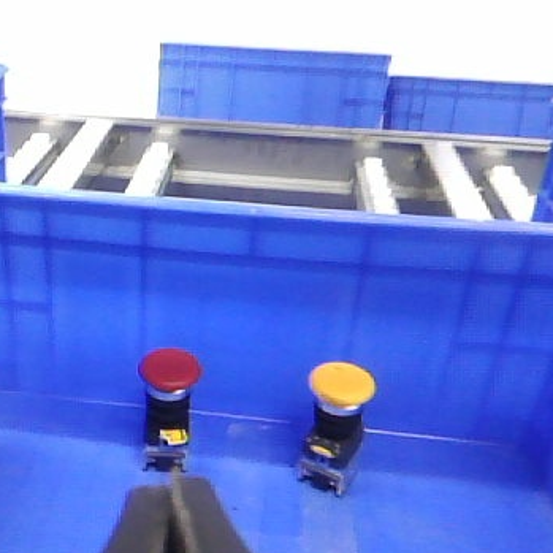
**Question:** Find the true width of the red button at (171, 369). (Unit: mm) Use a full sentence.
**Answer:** To fit around the red button at (171, 369), the fingers should spread 39 mm.

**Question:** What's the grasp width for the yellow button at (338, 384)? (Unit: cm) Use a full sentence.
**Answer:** The span of the yellow button at (338, 384) from edge to edge is 3.8 cm.

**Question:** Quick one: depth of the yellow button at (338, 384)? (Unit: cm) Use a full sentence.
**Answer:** The yellow button at (338, 384) appears at a camera distance of 45.6 cm.

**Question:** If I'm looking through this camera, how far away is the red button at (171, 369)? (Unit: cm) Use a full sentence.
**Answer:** The estimated depth of the red button at (171, 369) from the camera is 46.9 cm.

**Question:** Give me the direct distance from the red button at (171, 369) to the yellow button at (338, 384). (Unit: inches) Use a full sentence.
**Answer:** The real-world distance between the red button at (171, 369) and the yellow button at (338, 384) is approximately 3.9 in.

